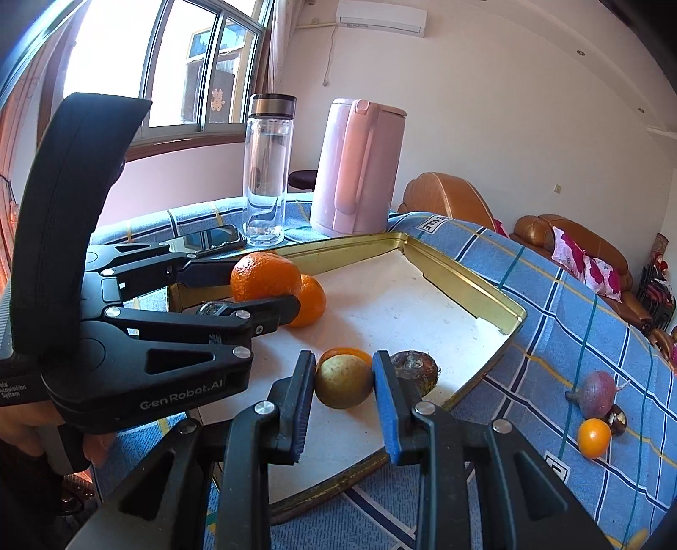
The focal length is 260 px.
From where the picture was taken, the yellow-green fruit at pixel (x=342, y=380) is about 11 cm away.
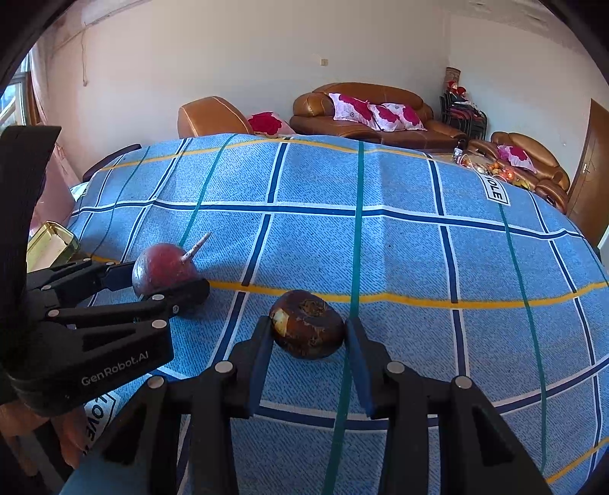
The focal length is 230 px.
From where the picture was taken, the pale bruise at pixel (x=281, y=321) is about 11 cm away.
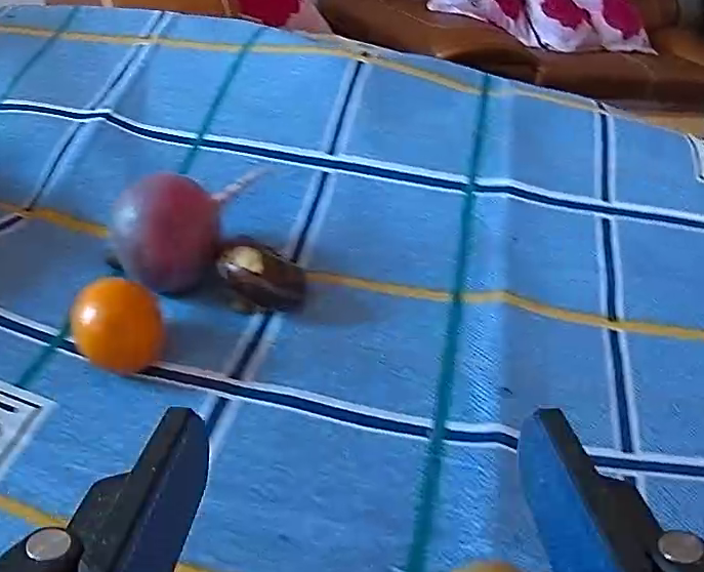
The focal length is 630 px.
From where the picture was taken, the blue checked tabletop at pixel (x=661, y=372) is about 26 cm away.
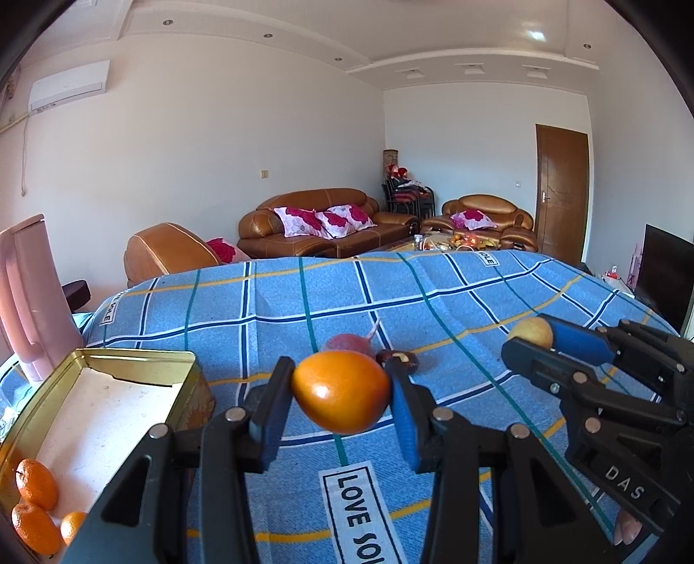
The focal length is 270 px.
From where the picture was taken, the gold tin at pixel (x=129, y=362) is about 21 cm away.
